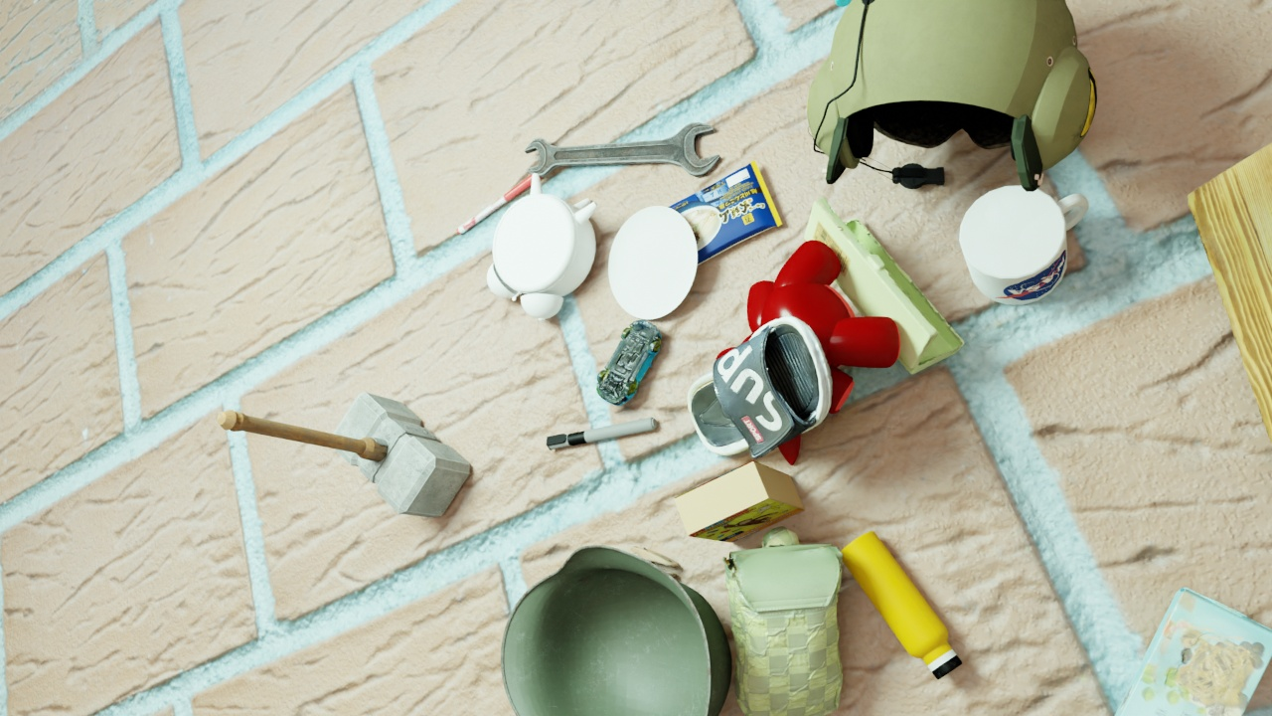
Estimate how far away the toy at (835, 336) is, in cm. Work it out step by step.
Edge pixels: (778, 446), (899, 342)
True size across the view ≈ 16.4 cm
Size in pixels = √((899 − 778)² + (446 − 342)²) = 160 px
Focal length ≈ 910 px
Depth = focal length × true size ÷ size in pixels = 910 × 16.4 ÷ 160 = 93.3 cm
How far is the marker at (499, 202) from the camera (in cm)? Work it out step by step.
Edge pixels: (459, 234), (536, 176)
True size across the view ≈ 13.0 cm
Size in pixels = √((536 − 459)² + (234 − 176)²) = 96 px
Depth = focal length × true size ÷ size in pixels = 910 × 13.0 ÷ 96 = 123.2 cm
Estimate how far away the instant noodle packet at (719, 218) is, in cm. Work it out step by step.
Edge pixels: (671, 208), (757, 165)
True size across the view ≈ 11.2 cm
Size in pixels = √((757 − 671)² + (208 − 165)²) = 96 px
Depth = focal length × true size ÷ size in pixels = 910 × 11.2 ÷ 96 = 106.2 cm
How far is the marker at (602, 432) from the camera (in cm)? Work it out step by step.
Edge pixels: (546, 444), (658, 423)
True size across the view ≈ 13.5 cm
Size in pixels = √((658 − 546)² + (444 − 423)²) = 114 px
Depth = focal length × true size ÷ size in pixels = 910 × 13.5 ÷ 114 = 107.8 cm
